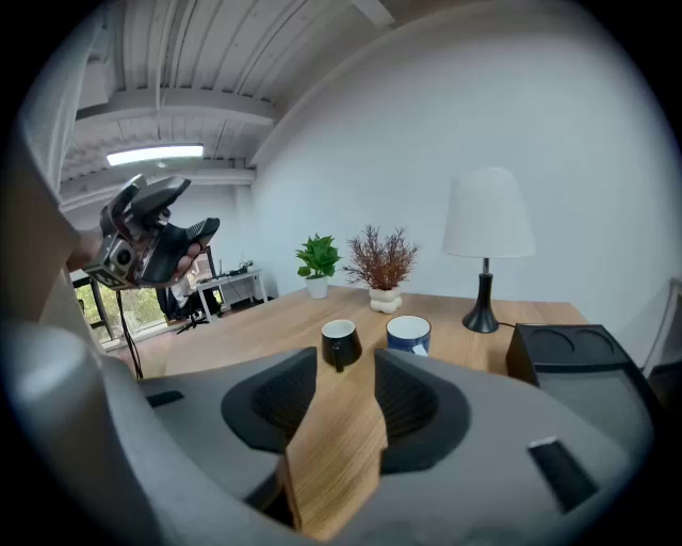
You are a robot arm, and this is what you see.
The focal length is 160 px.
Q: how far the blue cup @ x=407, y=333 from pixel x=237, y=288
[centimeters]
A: 377cm.
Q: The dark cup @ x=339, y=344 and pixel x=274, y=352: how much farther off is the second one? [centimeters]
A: 9cm.
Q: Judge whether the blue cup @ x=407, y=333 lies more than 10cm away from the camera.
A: Yes.
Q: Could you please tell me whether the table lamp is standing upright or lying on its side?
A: Standing upright
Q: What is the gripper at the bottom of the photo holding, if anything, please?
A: Nothing
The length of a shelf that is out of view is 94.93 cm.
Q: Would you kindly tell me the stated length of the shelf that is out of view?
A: 94.93 cm
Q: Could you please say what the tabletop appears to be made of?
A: Wood
